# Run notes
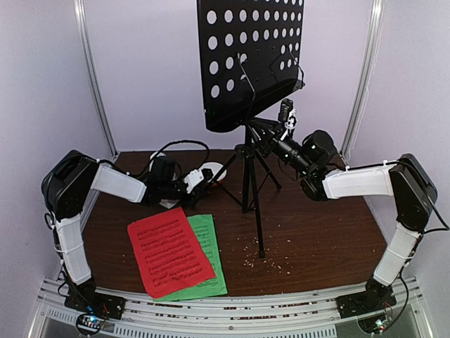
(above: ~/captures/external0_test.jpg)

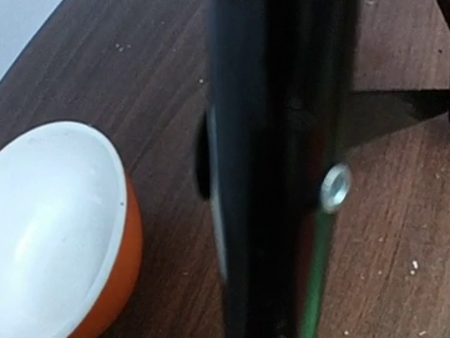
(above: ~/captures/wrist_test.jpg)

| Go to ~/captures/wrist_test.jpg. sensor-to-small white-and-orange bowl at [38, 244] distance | 21.2 cm |
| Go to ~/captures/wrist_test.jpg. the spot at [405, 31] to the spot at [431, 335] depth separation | 7.8 cm |
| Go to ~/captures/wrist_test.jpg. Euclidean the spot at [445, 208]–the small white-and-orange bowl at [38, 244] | 20.4 cm |
